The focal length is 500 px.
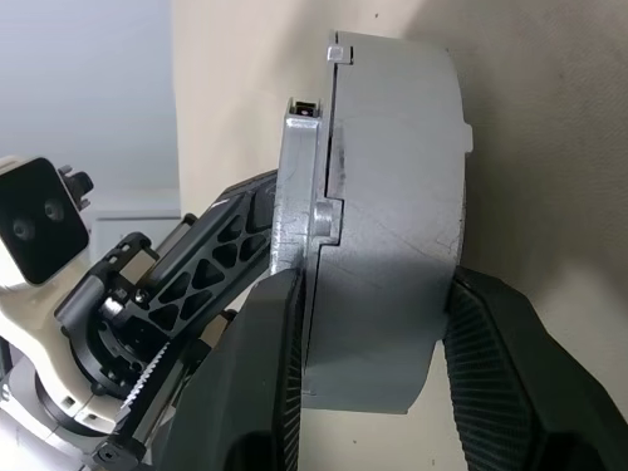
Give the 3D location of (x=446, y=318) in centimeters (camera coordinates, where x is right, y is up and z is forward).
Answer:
(2.4, -1.5, 8.9)

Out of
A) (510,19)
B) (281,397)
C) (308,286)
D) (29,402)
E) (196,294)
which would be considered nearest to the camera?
(281,397)

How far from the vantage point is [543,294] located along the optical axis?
11.1cm

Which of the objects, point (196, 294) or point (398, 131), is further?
point (196, 294)

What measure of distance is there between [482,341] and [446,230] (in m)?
0.021

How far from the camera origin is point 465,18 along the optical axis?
0.420 ft

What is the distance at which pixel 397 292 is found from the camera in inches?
3.42

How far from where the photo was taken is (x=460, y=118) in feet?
0.295

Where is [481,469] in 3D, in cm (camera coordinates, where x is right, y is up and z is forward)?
(2.5, -3.5, 7.3)

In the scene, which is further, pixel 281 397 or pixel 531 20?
pixel 531 20

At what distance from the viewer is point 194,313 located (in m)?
0.150

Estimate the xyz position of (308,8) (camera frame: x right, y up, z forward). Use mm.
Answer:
(-2, 99, 214)

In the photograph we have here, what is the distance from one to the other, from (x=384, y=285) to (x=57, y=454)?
0.185 metres

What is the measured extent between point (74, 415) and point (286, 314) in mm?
142

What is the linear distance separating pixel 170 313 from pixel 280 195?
7.3cm

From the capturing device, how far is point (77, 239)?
0.180 meters

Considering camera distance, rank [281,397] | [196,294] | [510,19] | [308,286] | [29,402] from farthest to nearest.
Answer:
[29,402]
[196,294]
[510,19]
[308,286]
[281,397]

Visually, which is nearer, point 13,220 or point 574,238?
point 574,238

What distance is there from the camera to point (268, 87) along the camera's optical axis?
10.48 inches

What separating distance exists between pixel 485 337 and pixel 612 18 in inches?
2.59

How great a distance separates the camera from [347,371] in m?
0.095

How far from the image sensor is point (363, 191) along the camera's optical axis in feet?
0.282
